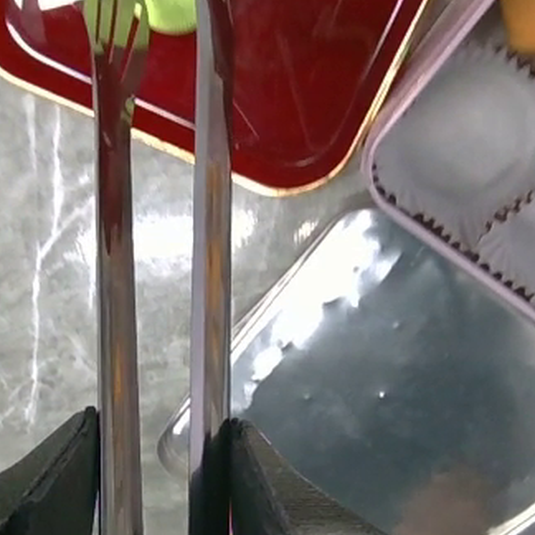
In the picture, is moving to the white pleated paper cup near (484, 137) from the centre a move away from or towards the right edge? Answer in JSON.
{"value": "towards"}
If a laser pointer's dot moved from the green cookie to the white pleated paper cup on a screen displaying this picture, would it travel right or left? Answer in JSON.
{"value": "right"}
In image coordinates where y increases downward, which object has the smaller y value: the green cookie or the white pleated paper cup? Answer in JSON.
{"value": "the green cookie"}
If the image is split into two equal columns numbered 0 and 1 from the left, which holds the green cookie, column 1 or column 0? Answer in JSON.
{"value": "column 0"}
